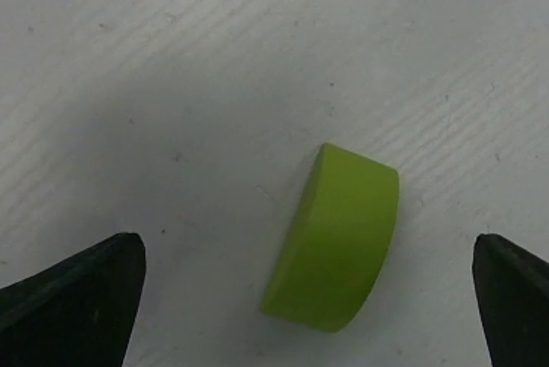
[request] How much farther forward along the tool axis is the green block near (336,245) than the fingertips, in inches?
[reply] 0.4 in
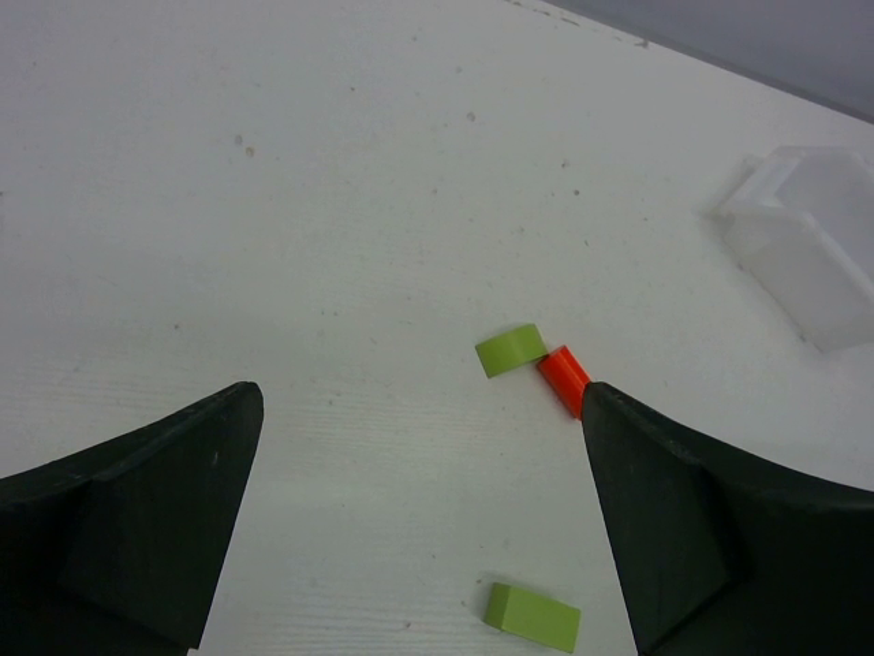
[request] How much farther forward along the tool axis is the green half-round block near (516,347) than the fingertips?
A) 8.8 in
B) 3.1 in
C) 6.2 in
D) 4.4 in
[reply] C
